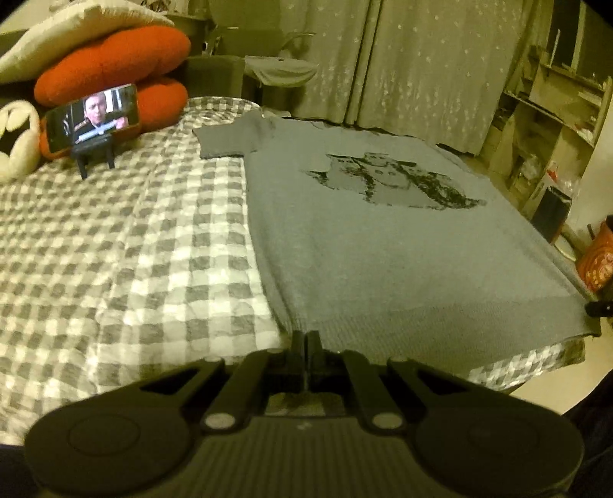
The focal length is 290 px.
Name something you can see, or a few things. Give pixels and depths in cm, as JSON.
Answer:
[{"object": "sweater", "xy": [382, 249], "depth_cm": 28.4}, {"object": "phone", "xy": [92, 115], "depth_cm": 31.9}, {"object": "bed", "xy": [115, 268], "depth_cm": 22.8}]

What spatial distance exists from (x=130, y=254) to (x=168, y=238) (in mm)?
41

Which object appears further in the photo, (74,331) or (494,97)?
(494,97)

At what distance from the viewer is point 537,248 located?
355mm

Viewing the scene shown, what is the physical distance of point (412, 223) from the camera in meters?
0.328

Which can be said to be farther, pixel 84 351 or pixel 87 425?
pixel 84 351

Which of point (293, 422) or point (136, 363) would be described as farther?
point (136, 363)

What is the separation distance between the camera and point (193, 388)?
0.257 ft

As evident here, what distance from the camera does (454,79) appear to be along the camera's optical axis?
5.158 feet

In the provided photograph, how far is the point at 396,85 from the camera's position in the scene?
1652 millimetres

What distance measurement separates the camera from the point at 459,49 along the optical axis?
1.388 meters

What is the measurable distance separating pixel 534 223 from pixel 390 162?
4.683 feet

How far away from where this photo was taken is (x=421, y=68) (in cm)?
154.2

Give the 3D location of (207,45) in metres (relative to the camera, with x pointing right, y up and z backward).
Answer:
(-0.528, 1.259, -1.170)

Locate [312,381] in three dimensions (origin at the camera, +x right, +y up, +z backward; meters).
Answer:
(0.004, -0.042, -0.105)

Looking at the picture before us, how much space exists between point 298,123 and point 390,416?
0.598 meters

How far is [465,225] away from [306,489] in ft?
1.305

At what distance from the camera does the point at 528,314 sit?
0.813ft
